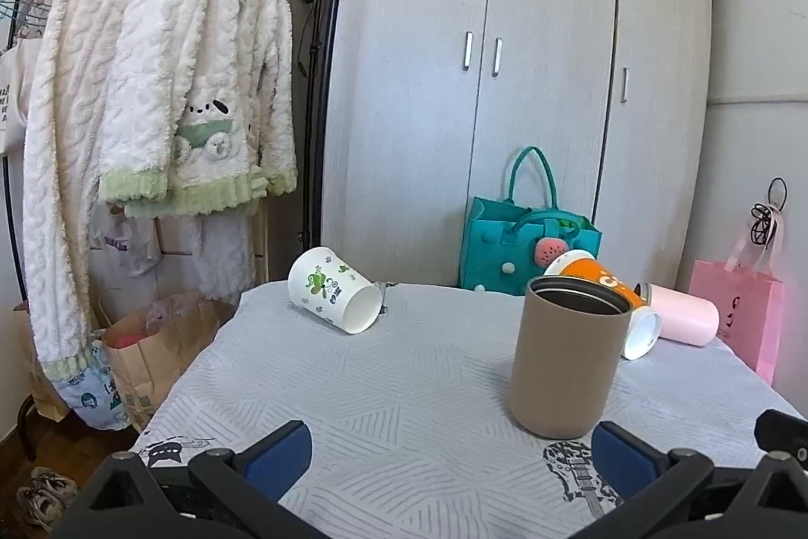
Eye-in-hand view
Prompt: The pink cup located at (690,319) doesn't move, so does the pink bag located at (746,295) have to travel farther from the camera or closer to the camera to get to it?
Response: closer

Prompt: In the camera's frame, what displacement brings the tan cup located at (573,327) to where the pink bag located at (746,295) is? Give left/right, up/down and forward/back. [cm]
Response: 61.3 to the right, then 6.8 up, then 57.6 forward

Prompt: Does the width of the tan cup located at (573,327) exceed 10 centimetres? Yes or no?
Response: No.

